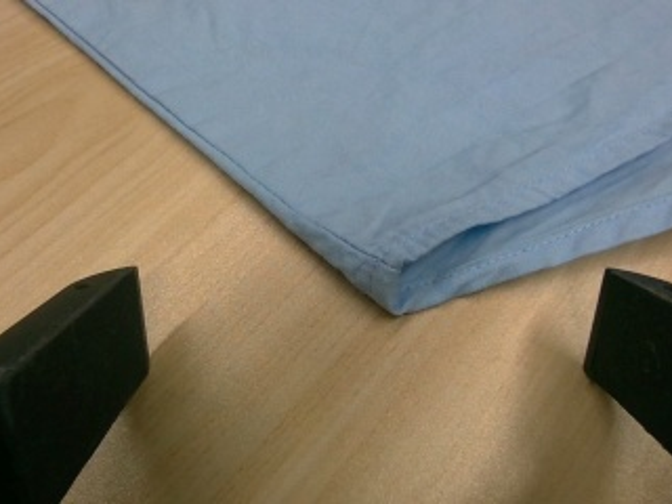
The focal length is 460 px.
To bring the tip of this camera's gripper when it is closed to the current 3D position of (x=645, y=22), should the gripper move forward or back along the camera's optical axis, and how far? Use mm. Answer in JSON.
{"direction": "forward", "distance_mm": 33}

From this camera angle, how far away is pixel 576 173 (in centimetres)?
11.8

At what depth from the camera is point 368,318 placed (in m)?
0.103

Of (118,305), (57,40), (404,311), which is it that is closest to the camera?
(118,305)

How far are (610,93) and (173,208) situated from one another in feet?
0.413

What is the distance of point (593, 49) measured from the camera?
14.0 centimetres

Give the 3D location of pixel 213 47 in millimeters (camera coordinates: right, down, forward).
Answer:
(-37, -62, 138)

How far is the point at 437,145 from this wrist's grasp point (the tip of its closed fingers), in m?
0.042

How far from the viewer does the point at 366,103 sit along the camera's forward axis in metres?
0.129

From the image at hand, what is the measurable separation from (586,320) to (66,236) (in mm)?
125

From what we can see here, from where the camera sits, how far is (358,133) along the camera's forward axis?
124 millimetres

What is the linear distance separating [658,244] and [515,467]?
0.067 meters

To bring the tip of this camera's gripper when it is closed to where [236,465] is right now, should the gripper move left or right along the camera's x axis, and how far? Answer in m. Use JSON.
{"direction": "left", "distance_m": 0.027}

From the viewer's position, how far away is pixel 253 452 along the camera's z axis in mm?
90

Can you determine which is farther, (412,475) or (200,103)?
(200,103)

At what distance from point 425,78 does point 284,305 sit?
7.9cm

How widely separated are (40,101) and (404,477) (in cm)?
13.9

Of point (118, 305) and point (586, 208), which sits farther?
point (586, 208)

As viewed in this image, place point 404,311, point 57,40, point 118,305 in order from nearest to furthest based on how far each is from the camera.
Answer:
point 118,305 < point 404,311 < point 57,40

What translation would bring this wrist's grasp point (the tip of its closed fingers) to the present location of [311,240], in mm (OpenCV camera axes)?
(-13, -10, -5)

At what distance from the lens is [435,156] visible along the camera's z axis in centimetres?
12.1

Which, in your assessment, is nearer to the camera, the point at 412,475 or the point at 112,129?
the point at 412,475

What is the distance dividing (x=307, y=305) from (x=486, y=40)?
0.329 ft

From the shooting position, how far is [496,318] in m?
0.103

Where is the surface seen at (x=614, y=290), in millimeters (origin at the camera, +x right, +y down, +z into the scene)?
(49, 7, 81)

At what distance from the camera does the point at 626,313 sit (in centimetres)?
7.9

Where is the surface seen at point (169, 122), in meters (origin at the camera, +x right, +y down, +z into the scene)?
(-0.046, -0.036, 0.124)
